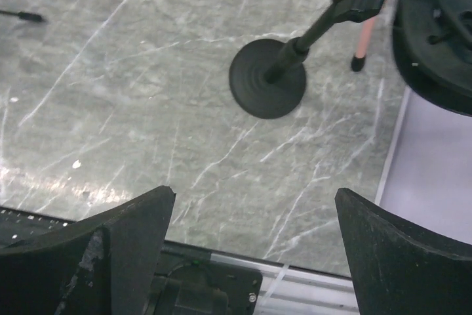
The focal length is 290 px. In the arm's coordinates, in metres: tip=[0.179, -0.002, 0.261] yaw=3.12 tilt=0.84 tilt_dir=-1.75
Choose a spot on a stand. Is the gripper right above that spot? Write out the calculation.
Stand: pixel (35, 18)
Where the gripper would land: (230, 161)
Error right in the image ≈ -0.240 m
Error up in the image ≈ 0.181 m
Image right, in the arm's axes = (cos(yaw), sin(yaw)) = (cos(3.12), sin(3.12)) = (-1.000, 0.022)
Image up, in the arm's axes = (-sin(yaw), cos(yaw)) = (-0.022, -1.000)
Move = error right × image right + error up × image up = -0.240 × (-1.000, 0.022) + 0.181 × (-0.022, -1.000) = (0.236, -0.186) m
Target = tip + move = (0.179, -0.002) + (0.236, -0.186) = (0.415, -0.188) m
Length of the move = √(0.236² + (-0.186)²) = 0.300 m
Lined up (within 0.02 m)? 0.300 ≥ 0.02, so no
